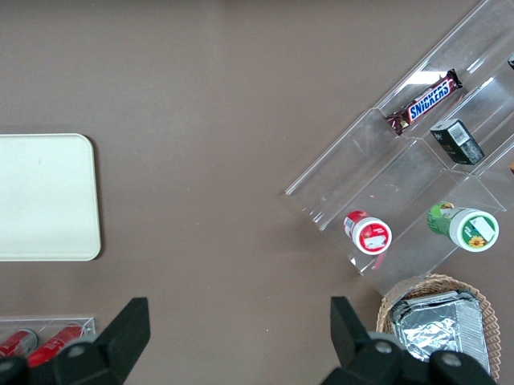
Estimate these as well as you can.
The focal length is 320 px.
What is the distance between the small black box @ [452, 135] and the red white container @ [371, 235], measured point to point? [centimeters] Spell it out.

Twenty centimetres.

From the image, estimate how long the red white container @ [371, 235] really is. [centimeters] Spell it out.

Eight centimetres.

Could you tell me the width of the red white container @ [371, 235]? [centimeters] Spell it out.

Five centimetres.

